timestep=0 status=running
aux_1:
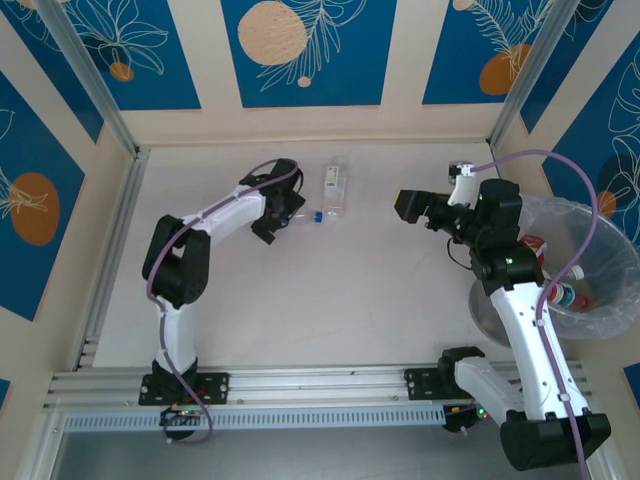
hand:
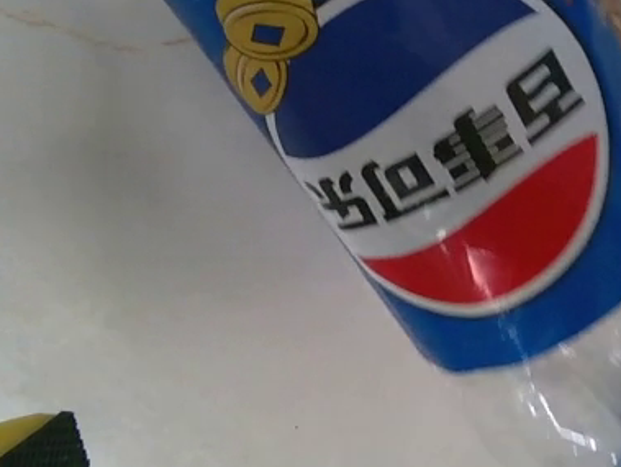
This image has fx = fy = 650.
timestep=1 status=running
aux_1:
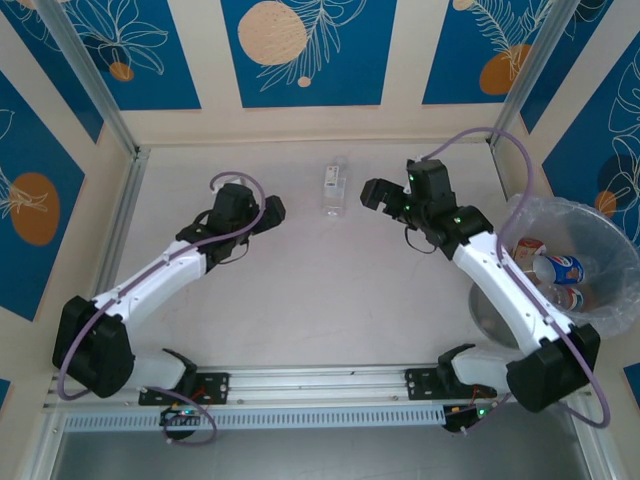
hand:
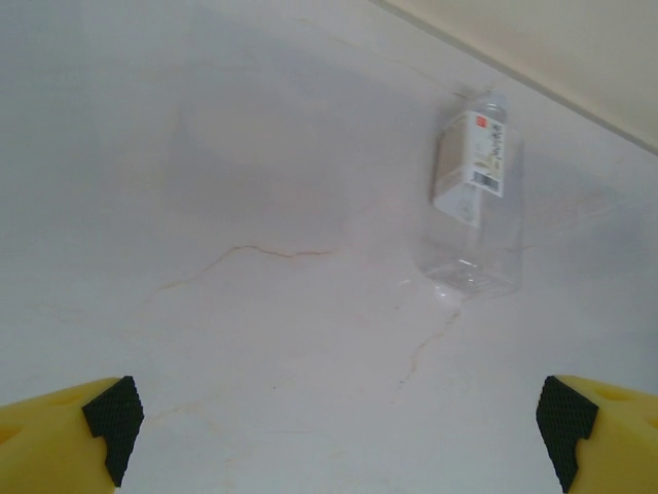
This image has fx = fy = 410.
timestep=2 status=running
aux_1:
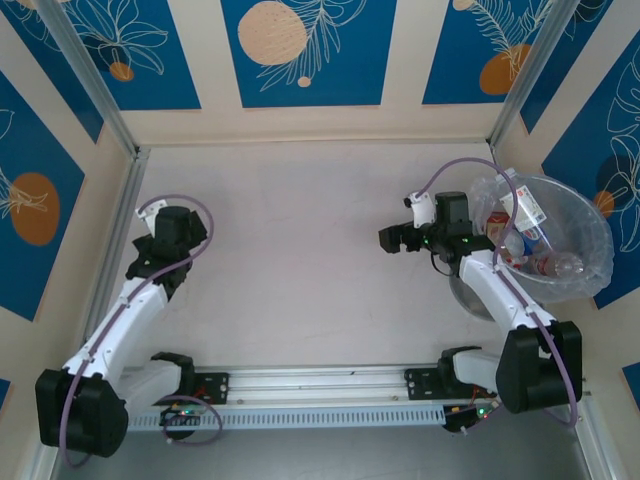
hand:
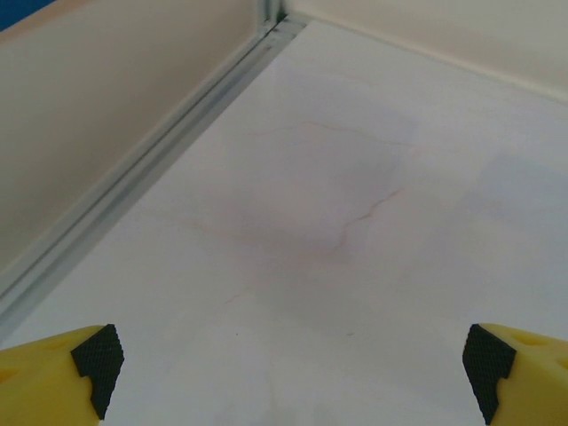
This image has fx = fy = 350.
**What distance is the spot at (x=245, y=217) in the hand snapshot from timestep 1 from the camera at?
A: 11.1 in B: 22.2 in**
A: 11.1 in

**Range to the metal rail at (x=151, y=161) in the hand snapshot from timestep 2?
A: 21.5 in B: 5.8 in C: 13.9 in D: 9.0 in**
C: 13.9 in

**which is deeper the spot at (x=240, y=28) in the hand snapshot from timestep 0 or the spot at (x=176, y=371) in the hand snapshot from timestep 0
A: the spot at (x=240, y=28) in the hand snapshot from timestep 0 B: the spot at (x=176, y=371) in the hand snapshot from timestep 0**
B: the spot at (x=176, y=371) in the hand snapshot from timestep 0

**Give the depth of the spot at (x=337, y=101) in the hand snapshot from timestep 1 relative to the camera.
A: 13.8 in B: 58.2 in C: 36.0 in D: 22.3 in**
A: 13.8 in

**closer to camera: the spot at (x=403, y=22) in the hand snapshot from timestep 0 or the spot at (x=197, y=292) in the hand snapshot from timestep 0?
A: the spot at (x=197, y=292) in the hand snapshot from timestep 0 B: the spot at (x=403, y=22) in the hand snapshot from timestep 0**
B: the spot at (x=403, y=22) in the hand snapshot from timestep 0

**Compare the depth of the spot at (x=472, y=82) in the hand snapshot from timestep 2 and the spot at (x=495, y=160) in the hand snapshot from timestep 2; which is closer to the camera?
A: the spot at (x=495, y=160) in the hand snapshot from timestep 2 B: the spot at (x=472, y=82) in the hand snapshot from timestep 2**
A: the spot at (x=495, y=160) in the hand snapshot from timestep 2

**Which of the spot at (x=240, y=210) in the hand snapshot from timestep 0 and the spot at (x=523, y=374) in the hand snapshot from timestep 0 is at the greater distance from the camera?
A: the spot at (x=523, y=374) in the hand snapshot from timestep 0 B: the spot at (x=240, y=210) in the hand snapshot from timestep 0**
B: the spot at (x=240, y=210) in the hand snapshot from timestep 0

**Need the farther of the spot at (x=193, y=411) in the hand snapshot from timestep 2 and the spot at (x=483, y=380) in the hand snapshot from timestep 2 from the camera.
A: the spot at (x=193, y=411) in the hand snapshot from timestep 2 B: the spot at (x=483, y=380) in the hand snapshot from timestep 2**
A: the spot at (x=193, y=411) in the hand snapshot from timestep 2

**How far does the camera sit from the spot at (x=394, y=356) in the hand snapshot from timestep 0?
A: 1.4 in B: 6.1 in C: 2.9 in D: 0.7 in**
B: 6.1 in

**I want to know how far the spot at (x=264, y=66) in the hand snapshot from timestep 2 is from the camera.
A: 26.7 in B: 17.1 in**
B: 17.1 in

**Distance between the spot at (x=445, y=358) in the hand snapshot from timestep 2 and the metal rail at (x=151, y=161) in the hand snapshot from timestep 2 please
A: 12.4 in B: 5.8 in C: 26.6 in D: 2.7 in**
A: 12.4 in

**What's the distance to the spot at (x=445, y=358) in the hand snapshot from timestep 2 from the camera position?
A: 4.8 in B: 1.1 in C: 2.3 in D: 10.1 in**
D: 10.1 in

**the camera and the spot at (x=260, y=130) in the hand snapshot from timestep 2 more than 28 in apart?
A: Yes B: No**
B: No

